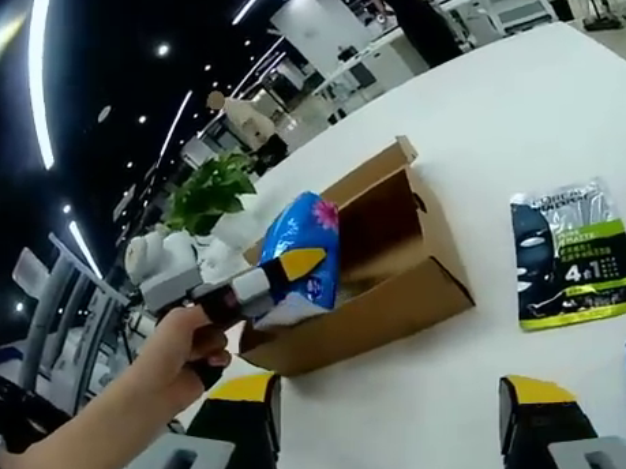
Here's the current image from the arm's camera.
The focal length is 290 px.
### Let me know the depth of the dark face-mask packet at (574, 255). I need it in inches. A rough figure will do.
7 inches

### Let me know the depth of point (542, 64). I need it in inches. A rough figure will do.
15 inches

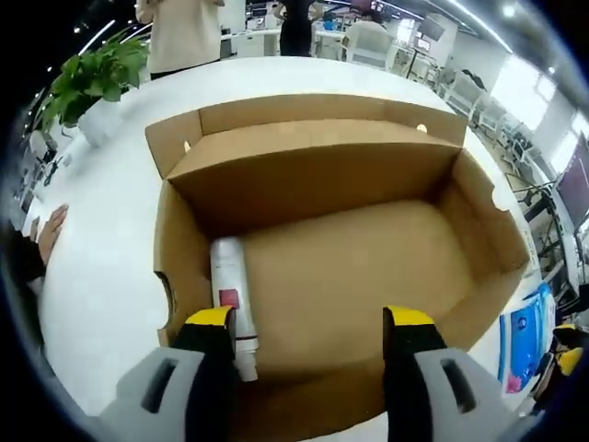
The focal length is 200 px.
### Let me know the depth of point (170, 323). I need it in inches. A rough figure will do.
3 inches

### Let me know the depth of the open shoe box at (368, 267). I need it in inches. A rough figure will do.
7 inches

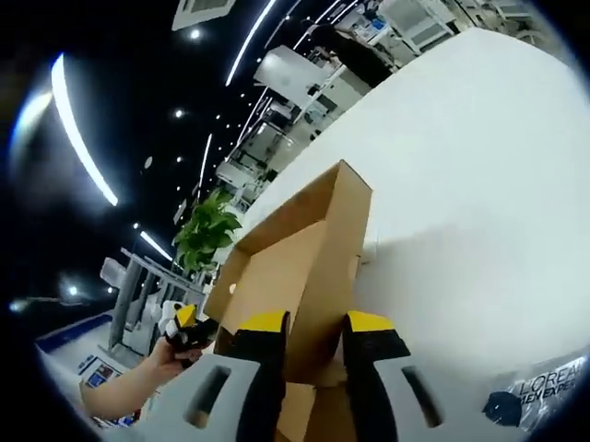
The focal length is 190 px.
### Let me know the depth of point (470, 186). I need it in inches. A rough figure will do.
6 inches

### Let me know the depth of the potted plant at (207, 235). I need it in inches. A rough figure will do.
26 inches

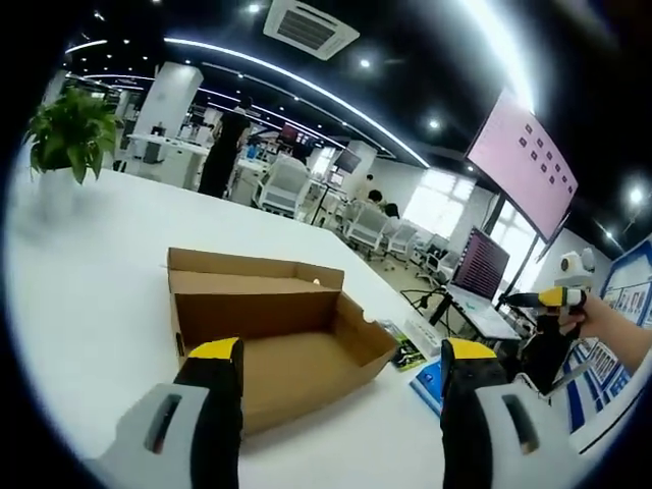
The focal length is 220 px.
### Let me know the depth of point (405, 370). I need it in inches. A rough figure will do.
15 inches

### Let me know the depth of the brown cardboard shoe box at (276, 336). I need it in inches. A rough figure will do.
13 inches

